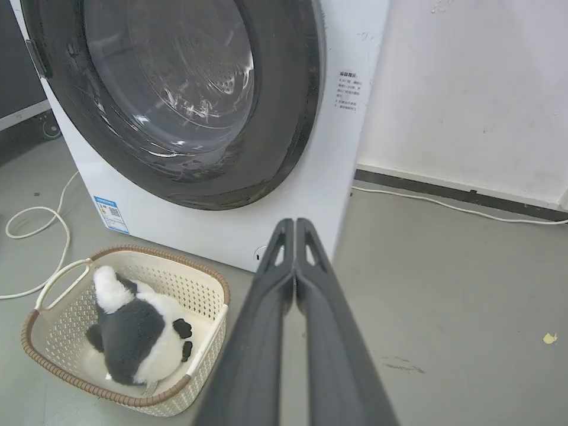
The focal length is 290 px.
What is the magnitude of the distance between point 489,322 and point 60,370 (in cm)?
82.4

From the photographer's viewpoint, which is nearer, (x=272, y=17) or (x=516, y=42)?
(x=272, y=17)

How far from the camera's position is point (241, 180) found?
464 millimetres

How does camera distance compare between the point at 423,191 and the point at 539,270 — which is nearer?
the point at 539,270

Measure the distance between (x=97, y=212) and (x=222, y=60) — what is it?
68.2 cm

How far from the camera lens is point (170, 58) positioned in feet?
1.549

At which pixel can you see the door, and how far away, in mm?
(290, 107), 363 mm

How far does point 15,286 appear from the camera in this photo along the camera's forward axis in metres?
0.672

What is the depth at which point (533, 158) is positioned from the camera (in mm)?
827

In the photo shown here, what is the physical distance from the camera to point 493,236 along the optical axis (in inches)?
33.83

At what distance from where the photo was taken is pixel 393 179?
1.012 m

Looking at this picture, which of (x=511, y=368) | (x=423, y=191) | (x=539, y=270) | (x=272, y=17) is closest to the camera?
(x=272, y=17)

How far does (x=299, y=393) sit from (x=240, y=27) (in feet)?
1.981

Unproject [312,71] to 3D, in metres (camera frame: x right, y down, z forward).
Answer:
(0.033, -0.161, 0.326)

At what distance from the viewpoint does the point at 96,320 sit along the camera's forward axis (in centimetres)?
58.0

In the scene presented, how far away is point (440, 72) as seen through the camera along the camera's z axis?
2.549 ft

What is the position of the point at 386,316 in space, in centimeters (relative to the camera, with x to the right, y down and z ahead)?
(23.3, 23.4, 65.5)

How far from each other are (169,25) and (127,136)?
0.203 m
